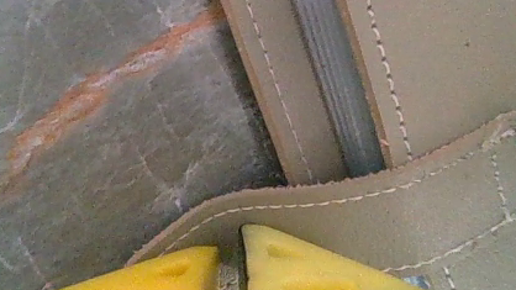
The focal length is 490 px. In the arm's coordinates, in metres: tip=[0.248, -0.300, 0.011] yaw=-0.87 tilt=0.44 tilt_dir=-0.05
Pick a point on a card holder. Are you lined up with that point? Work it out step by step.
Card holder: at (470, 10)
Where the gripper would land: (223, 252)
Offset right in the image ≈ 0.038 m
Offset up in the image ≈ 0.045 m
Image right, in the arm's axes = (cos(yaw), sin(yaw)) = (cos(-0.87), sin(-0.87)) = (0.645, -0.764)
Image up, in the arm's axes = (-sin(yaw), cos(yaw)) = (0.764, 0.645)
Move = offset right × image right + offset up × image up = 0.038 × (0.645, -0.764) + 0.045 × (0.764, 0.645) = (0.059, 0.000) m
Target = tip + move = (0.248, -0.300) + (0.059, 0.000) = (0.307, -0.300) m
Distance to move = √(0.059² + 0.000²) = 0.059 m
Lined up (within 0.02 m)? 0.059 ≥ 0.02, so no
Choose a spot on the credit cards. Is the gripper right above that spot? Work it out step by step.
Credit cards: at (335, 64)
Where the gripper would land: (223, 252)
Offset right in the image ≈ 0.017 m
Offset up in the image ≈ 0.037 m
Image right, in the arm's axes = (cos(yaw), sin(yaw)) = (cos(-0.87), sin(-0.87)) = (0.645, -0.764)
Image up, in the arm's axes = (-sin(yaw), cos(yaw)) = (0.764, 0.645)
Move = offset right × image right + offset up × image up = 0.017 × (0.645, -0.764) + 0.037 × (0.764, 0.645) = (0.039, 0.011) m
Target = tip + move = (0.248, -0.300) + (0.039, 0.011) = (0.287, -0.289) m
Distance to move = √(0.039² + 0.011²) = 0.041 m
Lined up (within 0.02 m)? 0.041 ≥ 0.02, so no
